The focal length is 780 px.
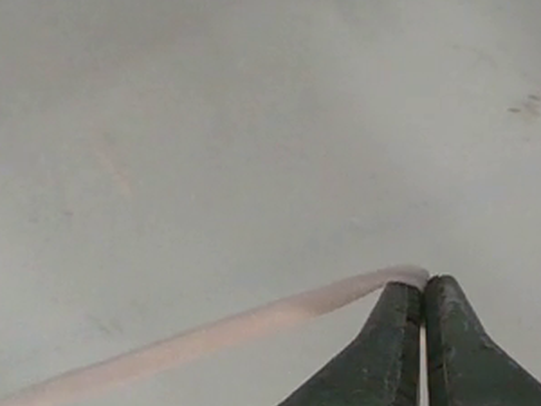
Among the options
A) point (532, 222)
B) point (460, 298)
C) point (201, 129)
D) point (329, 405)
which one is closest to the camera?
point (329, 405)

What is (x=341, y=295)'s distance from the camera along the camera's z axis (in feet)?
0.711

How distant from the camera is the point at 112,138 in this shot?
234 mm

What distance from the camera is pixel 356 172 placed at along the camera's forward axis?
0.670 feet

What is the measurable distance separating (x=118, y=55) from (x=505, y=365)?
15.8 centimetres

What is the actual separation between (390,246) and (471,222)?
24 mm

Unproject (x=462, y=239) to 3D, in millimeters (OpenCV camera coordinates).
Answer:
(50, 9, 197)

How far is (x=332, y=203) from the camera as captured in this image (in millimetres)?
210

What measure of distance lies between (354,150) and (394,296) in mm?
79

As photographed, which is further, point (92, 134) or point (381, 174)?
point (92, 134)

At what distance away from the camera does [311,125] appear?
0.673 feet

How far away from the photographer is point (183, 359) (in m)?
0.251

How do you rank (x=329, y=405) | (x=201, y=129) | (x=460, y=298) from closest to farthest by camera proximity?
(x=329, y=405), (x=460, y=298), (x=201, y=129)

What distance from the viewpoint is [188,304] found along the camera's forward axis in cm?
24.3

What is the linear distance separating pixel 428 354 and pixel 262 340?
13.4 cm

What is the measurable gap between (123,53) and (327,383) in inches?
5.90

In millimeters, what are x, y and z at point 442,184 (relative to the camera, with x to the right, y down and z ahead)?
(44, -5, 195)

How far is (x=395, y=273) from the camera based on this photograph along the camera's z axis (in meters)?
0.207

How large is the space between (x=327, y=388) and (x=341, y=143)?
118 millimetres

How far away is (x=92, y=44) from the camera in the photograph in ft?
0.741

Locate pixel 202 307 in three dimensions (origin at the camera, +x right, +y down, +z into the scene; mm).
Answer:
(-19, 31, 241)

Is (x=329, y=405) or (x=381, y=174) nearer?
(x=329, y=405)

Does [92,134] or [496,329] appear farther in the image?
[92,134]
